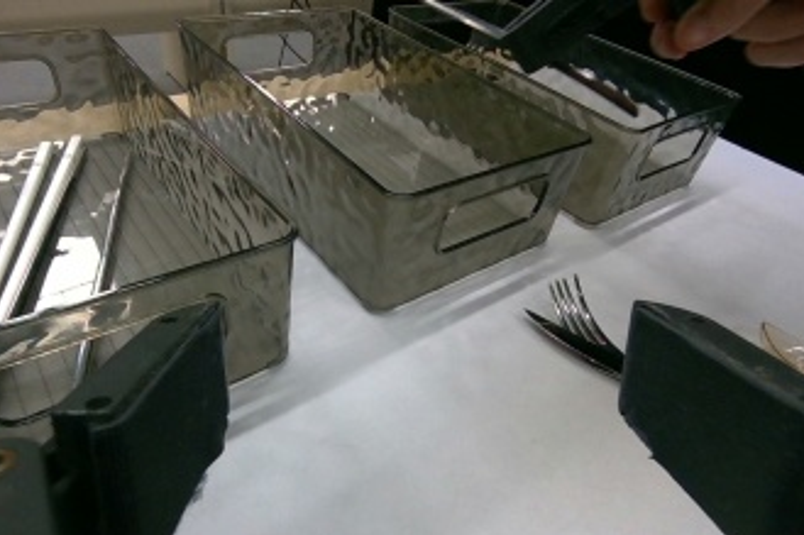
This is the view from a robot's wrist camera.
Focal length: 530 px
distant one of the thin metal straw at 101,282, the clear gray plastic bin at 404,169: the clear gray plastic bin
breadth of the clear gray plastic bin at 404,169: 274 millimetres
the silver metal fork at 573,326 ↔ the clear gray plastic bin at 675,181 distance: 212 millimetres
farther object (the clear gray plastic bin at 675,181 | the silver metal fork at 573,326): the clear gray plastic bin
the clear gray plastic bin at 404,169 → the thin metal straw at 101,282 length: 227 millimetres
